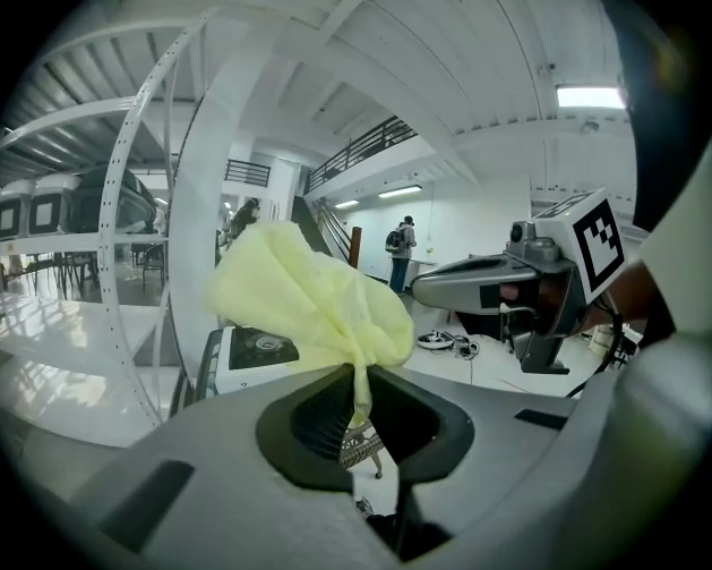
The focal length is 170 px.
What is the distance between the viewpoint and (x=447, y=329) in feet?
8.200

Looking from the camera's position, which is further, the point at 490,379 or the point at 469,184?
the point at 469,184

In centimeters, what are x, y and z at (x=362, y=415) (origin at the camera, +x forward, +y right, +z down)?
(9.8, 0.4, 8.7)

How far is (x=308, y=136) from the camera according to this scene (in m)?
4.363

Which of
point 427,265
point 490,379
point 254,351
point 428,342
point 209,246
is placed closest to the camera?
point 254,351

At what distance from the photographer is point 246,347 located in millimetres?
417

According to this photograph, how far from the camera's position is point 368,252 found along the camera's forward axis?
461.7 centimetres

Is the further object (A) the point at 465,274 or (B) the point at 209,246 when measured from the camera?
(B) the point at 209,246

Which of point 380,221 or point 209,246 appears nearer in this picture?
point 209,246

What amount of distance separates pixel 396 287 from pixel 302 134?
5601mm

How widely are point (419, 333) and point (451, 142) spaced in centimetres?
272.2

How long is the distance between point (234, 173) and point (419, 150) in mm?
5747

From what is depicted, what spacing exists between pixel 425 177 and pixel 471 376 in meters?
3.696

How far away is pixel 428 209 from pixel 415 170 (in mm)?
881

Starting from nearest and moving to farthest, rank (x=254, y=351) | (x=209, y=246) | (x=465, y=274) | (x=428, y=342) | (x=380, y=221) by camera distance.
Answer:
1. (x=465, y=274)
2. (x=254, y=351)
3. (x=209, y=246)
4. (x=428, y=342)
5. (x=380, y=221)

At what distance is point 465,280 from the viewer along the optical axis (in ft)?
0.396

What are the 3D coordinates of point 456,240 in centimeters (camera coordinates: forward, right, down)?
(291.3, 191.8, -83.4)

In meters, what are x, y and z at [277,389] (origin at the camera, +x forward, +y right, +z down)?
(0.070, -0.037, 0.050)

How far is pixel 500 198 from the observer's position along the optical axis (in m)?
2.252

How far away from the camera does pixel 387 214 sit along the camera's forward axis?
410.6cm

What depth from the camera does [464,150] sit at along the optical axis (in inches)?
71.10

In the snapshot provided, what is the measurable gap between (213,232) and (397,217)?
386.2 centimetres

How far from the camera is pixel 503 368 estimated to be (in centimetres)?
151.0
